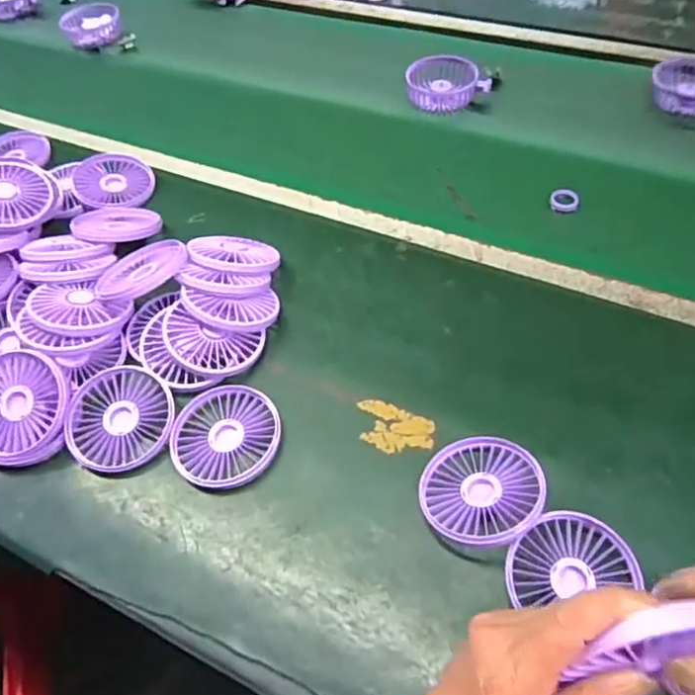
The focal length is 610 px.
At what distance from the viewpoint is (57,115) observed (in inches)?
34.59

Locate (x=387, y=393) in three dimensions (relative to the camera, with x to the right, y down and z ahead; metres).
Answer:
(0.035, 0.039, 0.521)

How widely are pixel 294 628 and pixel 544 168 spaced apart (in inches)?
20.43

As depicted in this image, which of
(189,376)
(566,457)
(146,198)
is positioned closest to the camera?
(566,457)

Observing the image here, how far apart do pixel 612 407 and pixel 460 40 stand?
0.559 m

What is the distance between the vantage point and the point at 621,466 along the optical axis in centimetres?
46.1

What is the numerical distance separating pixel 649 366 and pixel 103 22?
3.017 feet

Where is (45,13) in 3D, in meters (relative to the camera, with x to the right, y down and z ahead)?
(-0.499, -0.557, 1.012)

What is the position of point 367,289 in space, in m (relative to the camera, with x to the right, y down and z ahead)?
(0.020, -0.058, 0.585)

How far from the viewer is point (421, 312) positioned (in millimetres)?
563

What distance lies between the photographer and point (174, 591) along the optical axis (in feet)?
1.447

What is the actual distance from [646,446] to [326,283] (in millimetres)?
313

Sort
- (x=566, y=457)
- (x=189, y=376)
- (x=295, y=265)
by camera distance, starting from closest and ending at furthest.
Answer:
(x=566, y=457)
(x=189, y=376)
(x=295, y=265)

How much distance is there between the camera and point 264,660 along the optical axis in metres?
0.406

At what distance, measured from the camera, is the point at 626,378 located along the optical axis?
500 mm

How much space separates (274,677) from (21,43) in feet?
3.310

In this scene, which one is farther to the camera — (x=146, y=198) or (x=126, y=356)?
(x=146, y=198)

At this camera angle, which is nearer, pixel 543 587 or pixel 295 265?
pixel 543 587

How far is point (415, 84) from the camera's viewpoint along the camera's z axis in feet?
2.443

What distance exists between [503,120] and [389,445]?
1.537 feet

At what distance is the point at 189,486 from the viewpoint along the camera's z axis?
0.483 metres

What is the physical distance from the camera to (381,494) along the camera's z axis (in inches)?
18.39
